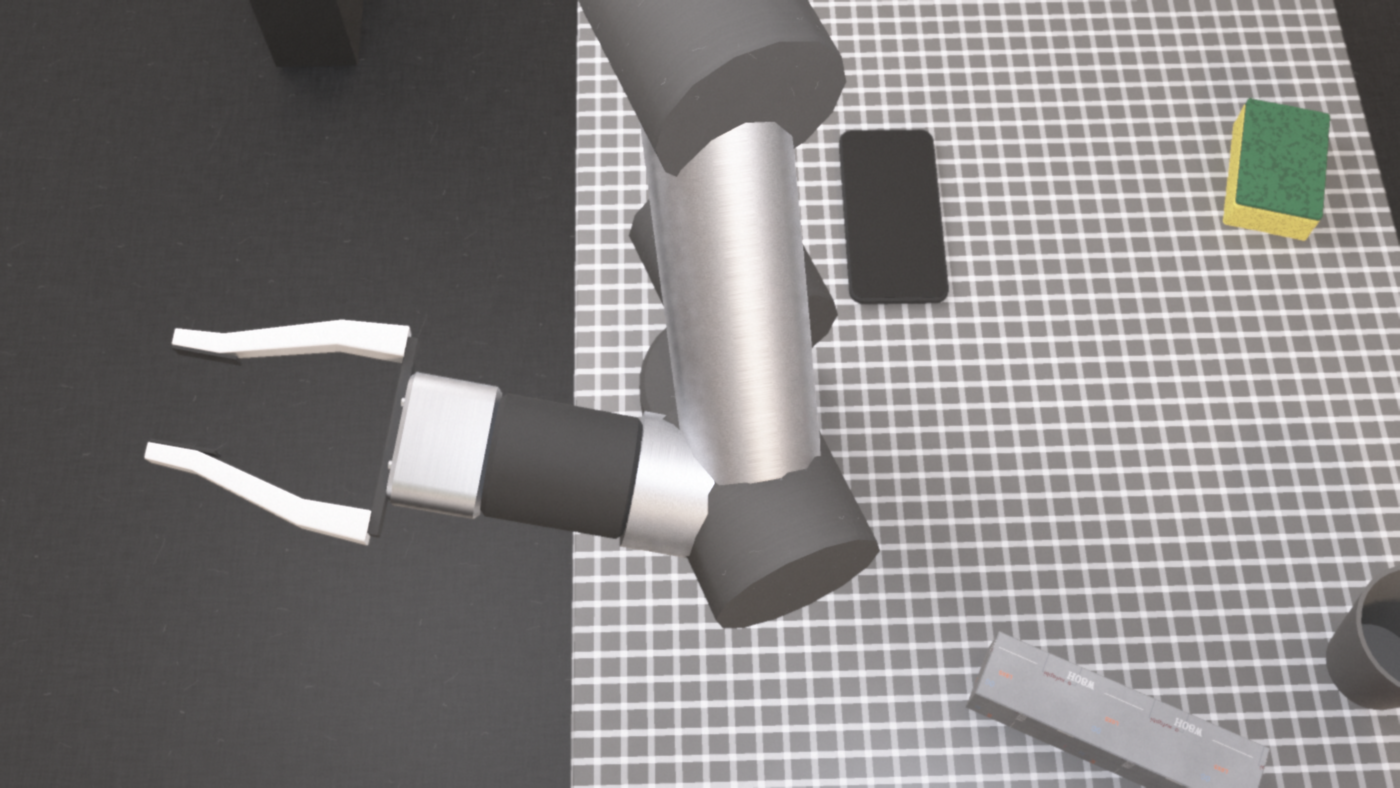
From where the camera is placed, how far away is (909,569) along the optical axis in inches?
40.83

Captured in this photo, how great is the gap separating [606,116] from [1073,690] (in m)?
0.582

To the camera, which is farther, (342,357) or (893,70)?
(342,357)

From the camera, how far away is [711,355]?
0.733m

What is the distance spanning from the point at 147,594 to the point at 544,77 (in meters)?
0.872

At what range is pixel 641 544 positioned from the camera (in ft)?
2.563

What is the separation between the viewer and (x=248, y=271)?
1.929 meters

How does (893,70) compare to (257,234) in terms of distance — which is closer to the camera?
(893,70)

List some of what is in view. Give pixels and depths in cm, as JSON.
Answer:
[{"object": "box", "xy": [1109, 722], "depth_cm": 95.1}]

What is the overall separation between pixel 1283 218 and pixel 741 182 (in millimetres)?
616

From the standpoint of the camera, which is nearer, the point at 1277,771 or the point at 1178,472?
the point at 1277,771

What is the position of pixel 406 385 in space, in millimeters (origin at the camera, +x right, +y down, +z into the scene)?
(-156, -5, 783)

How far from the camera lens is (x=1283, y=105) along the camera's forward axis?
3.829ft

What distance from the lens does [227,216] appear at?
6.446 ft

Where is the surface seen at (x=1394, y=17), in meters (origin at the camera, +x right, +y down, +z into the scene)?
(1.001, -0.542, 2.118)

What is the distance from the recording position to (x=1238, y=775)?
93.7 centimetres

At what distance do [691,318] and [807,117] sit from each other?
0.113m

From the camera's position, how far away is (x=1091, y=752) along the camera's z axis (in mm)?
959
